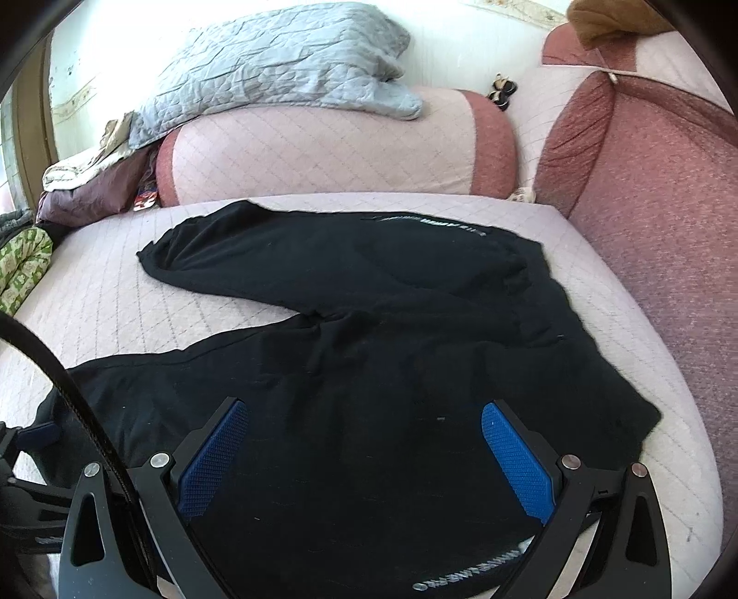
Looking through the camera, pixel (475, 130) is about 17.2 in away.
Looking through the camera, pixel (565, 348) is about 7.5 in away.
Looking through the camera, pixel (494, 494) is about 5.3 in away.
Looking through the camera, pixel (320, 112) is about 17.0 in away.
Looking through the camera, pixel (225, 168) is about 19.3 in away.
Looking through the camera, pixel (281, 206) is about 17.9 in away.
